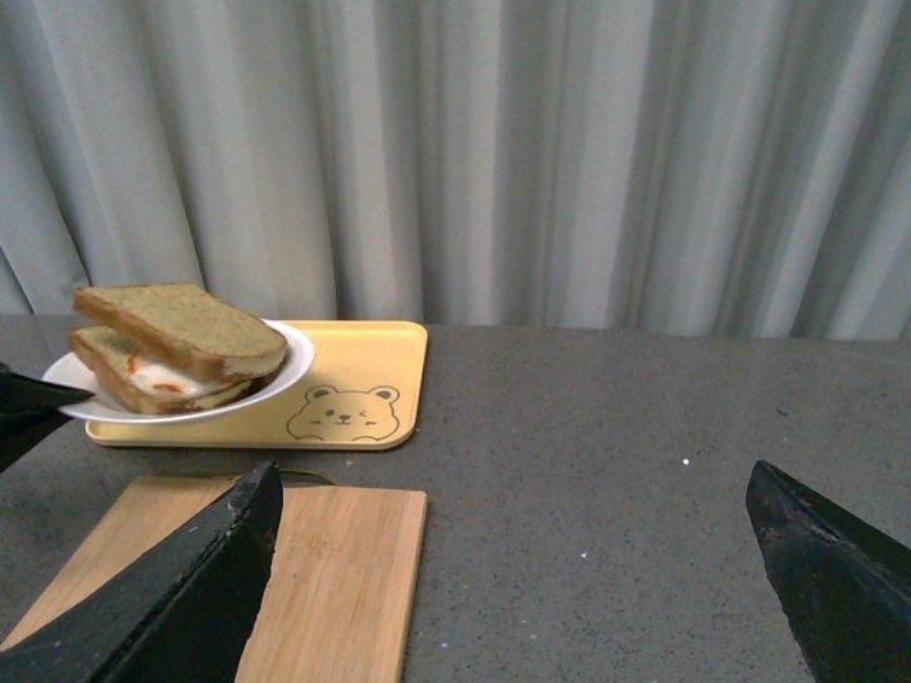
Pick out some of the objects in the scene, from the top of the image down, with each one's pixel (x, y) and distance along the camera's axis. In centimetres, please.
gray curtain: [676, 167], 64.7 cm
sandwich: [177, 347], 40.0 cm
yellow bear tray: [360, 390], 58.8 cm
wooden cutting board: [339, 592], 36.2 cm

